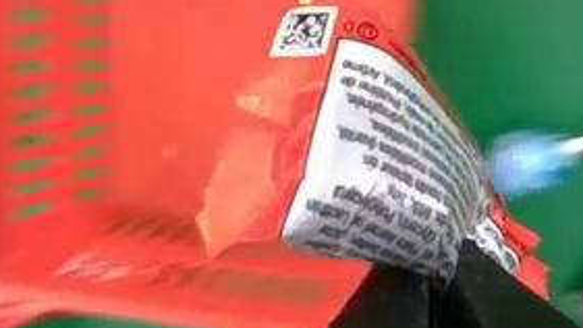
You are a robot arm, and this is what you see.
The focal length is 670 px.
Input: What distance is there between the orange-red candy packet at (351, 150) and pixel (571, 326)?
Output: roughly 1.3 in
Input: How far is the orange-red candy packet at (351, 150) from where the picture was taken?
Output: The depth is 3.3 in.
Input: depth from camera for pixel (571, 326)
Output: The depth is 2.8 in.
Input: What's the range from the camera to pixel (252, 262)?
Output: 8.1 in from the camera.
Input: Pixel (92, 40) farther than pixel (515, 316) by?
Output: About 5.7 in further away.
Input: Which is farther from the spot the photo was taken from, pixel (530, 21) or pixel (409, 297)?
Output: The more distant is pixel (530, 21).
Input: What depth does the camera see pixel (23, 241) at?
Output: It's about 7.9 in away.
Input: How far do you reckon pixel (23, 241) is from pixel (92, 40)?
Output: ~2.6 in
